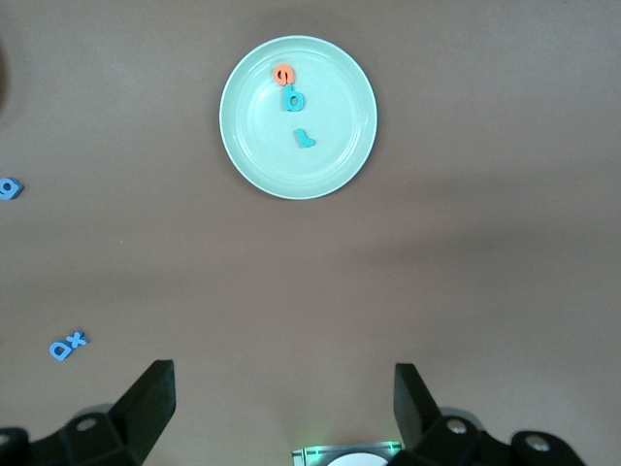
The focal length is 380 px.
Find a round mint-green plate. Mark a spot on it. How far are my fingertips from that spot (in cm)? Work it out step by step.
Where the fingertips would meet: pixel (288, 371), depth ≈ 16.4 cm
Round mint-green plate: pixel (337, 116), depth ≈ 49.1 cm
Forward = object depth - fingertip depth = 49.1 - 16.4 = 32.7 cm
Right of the fingertips ≈ 4.2 cm
Down from the fingertips ≈ -21.3 cm
Straight-line distance = sqrt(forward^2 + right^2 + down^2) = sqrt(32.7^2 + 4.2^2 + (-21.3)^2) = 39.3 cm
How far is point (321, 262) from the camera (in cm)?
56.0
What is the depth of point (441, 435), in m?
0.101
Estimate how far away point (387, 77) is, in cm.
48.2
